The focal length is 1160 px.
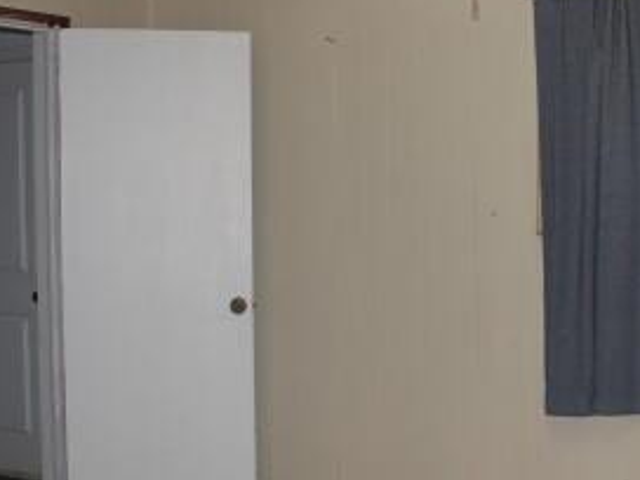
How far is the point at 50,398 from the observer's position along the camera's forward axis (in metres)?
5.12

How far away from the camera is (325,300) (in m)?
5.06

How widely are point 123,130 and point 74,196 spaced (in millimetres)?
340

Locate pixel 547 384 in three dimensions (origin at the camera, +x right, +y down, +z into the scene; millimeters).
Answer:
(864, 553, 4377)

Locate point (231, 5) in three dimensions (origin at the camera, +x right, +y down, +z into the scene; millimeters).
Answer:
(-385, -1043, 5300)

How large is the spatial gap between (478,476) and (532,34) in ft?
5.81

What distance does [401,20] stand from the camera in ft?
15.7

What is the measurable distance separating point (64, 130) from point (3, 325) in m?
1.47

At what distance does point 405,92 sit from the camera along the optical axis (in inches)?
189

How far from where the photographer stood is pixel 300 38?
5096 mm

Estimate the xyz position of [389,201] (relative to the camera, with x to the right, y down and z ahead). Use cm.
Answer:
(29, -16, 485)

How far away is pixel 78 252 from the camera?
503 centimetres

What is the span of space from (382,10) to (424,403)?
5.37 feet

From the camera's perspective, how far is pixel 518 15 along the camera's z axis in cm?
448

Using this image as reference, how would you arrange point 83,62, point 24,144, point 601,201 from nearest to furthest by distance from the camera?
1. point 601,201
2. point 83,62
3. point 24,144

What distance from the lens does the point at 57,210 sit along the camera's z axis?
5.07m

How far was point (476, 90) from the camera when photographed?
4606 millimetres

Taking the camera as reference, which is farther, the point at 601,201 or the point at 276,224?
the point at 276,224

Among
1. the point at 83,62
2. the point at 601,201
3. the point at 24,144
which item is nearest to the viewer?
the point at 601,201

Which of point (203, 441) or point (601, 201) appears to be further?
point (203, 441)

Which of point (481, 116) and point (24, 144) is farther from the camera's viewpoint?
point (24, 144)

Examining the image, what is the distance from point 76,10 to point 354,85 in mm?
1263

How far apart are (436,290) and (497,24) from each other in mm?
1095
